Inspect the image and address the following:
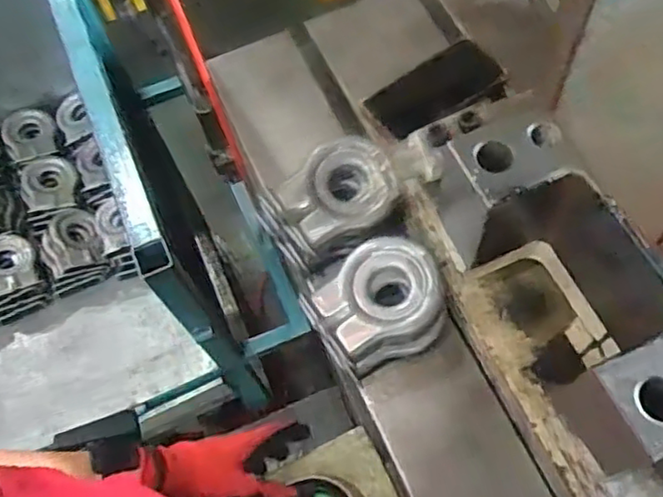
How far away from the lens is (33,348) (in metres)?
1.06

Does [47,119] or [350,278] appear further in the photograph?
[47,119]

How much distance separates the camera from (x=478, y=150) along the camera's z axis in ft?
1.48

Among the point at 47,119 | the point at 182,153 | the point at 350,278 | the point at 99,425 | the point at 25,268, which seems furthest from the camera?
the point at 182,153

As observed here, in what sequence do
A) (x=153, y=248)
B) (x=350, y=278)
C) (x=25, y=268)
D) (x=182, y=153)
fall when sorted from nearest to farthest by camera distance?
(x=350, y=278) < (x=153, y=248) < (x=25, y=268) < (x=182, y=153)

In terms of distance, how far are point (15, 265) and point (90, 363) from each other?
20.1 cm

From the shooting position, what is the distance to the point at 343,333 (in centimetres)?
57.3

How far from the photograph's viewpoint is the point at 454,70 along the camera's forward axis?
741mm

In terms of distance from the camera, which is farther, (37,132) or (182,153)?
(182,153)

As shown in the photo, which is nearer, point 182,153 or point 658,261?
point 658,261

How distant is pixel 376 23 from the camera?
78.4cm

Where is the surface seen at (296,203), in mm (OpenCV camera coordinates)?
(-33, -42, 607)

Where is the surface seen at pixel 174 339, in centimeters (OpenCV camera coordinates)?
(-25.9, 15.1, 106.4)

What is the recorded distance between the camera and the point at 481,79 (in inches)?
29.06

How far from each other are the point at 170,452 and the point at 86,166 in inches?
28.07

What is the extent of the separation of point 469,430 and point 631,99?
1.342 feet

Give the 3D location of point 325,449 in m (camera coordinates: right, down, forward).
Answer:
(-0.006, 0.188, 0.603)

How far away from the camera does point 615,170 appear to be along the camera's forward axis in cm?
28.6

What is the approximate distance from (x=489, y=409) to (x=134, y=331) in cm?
67.0

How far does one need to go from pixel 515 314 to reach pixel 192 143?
1447 millimetres

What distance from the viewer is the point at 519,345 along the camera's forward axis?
1.900 ft

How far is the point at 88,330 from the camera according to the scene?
107.1 centimetres

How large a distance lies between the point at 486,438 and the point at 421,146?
274mm
